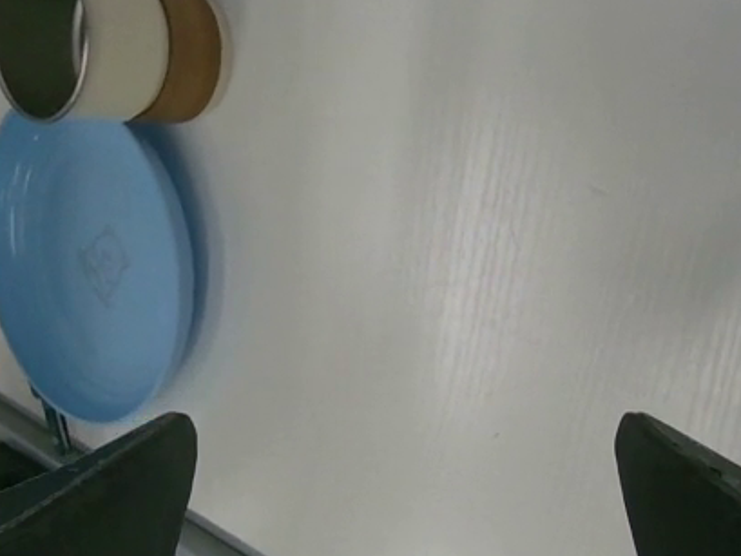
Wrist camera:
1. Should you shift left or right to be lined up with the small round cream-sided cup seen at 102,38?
Left.
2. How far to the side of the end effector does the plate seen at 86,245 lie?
Left: 21 centimetres.
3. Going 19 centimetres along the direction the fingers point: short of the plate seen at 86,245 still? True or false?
True.
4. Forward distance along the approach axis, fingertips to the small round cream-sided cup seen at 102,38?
Around 20 centimetres.
